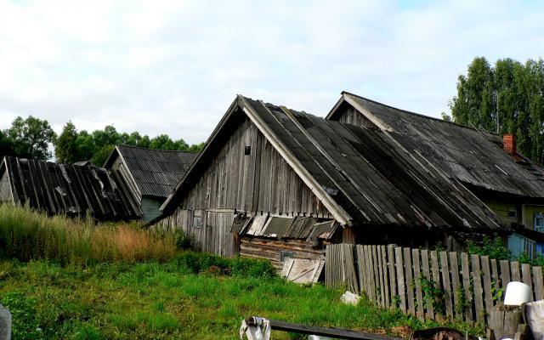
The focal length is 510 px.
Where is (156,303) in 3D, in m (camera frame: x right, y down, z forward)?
(-2.02, 2.33, 8.97)

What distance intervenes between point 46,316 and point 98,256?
6.13m

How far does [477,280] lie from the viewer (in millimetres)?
8016

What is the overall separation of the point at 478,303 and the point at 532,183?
17.5m

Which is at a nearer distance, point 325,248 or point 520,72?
point 325,248

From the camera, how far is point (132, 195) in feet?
107

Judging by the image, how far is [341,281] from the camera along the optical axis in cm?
1123

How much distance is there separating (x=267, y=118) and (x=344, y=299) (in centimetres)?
730

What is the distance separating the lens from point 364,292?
1021 cm

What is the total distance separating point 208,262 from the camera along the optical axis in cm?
1422

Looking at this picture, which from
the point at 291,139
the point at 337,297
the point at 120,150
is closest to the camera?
the point at 337,297

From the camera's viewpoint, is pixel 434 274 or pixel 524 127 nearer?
pixel 434 274

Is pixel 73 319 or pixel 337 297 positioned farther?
pixel 337 297

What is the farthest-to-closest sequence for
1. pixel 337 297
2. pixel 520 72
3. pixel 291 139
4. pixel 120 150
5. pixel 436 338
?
1. pixel 520 72
2. pixel 120 150
3. pixel 291 139
4. pixel 337 297
5. pixel 436 338

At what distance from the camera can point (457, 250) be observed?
1449cm

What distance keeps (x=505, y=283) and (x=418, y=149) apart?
12.6 m

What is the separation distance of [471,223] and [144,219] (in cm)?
2250

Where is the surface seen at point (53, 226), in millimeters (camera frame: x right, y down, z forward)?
(-5937, 1533, 13883)

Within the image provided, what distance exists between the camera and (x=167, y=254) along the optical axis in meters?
15.2

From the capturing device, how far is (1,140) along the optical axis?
60.4 meters

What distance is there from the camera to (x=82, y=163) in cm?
4269

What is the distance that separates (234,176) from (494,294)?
33.8 feet

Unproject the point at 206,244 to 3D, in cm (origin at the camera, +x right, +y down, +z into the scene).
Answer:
(-228, 257, 1769)
